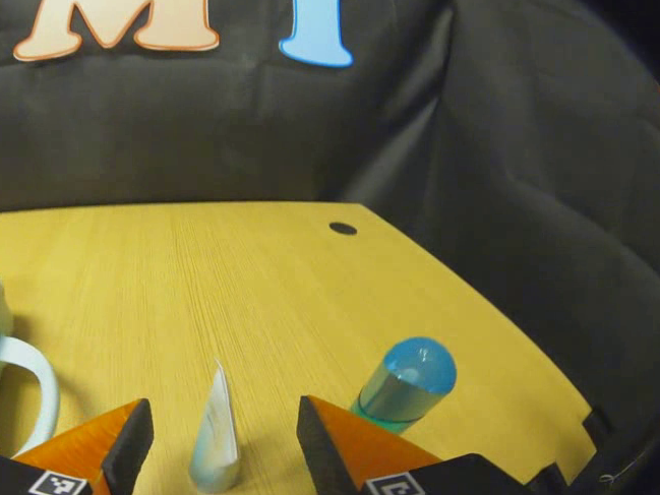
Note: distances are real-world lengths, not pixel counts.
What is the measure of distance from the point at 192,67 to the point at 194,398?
0.569 m

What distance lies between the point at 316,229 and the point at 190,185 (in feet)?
0.867

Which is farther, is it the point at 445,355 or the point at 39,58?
the point at 39,58

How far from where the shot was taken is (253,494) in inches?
6.17

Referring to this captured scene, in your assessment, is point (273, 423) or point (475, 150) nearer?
point (273, 423)

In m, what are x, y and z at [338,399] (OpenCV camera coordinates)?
(0.015, 0.149, 0.259)

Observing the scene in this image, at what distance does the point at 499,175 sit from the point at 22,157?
39.27 inches

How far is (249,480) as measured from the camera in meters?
0.167

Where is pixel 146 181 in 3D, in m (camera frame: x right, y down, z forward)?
(-0.338, -0.151, 0.535)

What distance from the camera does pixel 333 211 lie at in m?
0.707

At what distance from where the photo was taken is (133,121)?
1.496 feet

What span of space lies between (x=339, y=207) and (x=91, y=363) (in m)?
0.620

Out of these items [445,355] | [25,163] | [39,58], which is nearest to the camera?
[445,355]

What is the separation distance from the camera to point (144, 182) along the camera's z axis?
0.534 m

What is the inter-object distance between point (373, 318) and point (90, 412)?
0.320 meters

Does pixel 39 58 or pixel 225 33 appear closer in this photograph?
pixel 39 58

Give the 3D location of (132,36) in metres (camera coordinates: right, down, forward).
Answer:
(-0.282, -0.420, 0.362)

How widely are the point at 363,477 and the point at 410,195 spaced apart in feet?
2.864

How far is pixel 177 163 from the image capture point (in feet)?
1.787

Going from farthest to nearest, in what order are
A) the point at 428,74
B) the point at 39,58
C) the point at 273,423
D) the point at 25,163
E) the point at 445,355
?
1. the point at 428,74
2. the point at 25,163
3. the point at 39,58
4. the point at 273,423
5. the point at 445,355

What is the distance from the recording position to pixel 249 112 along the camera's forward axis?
0.552 metres

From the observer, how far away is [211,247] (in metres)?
0.452

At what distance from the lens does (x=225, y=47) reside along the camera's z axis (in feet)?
1.508
